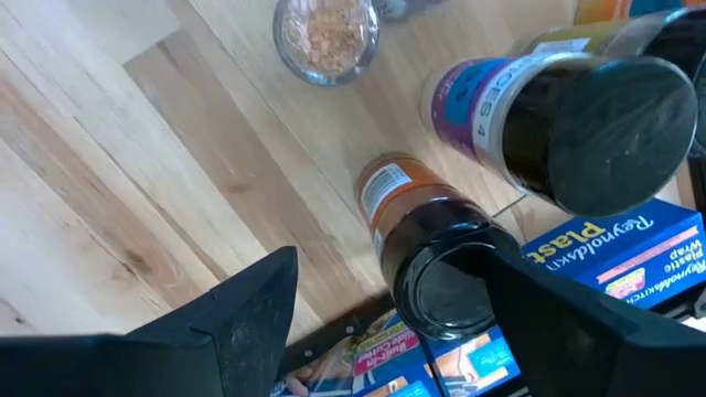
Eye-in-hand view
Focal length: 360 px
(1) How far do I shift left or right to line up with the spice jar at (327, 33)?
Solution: 2.2 centimetres to the left to line up with the spice jar at (327, 33).
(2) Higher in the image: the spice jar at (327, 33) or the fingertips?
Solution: The spice jar at (327, 33) is higher in the image.
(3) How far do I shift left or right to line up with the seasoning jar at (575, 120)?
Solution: 4.5 centimetres to the right to line up with the seasoning jar at (575, 120).
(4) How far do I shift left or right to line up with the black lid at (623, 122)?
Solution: 5.8 centimetres to the right to line up with the black lid at (623, 122).
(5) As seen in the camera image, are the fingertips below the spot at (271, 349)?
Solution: No.
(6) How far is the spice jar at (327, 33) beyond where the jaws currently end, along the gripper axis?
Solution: The spice jar at (327, 33) is 4.0 centimetres ahead.
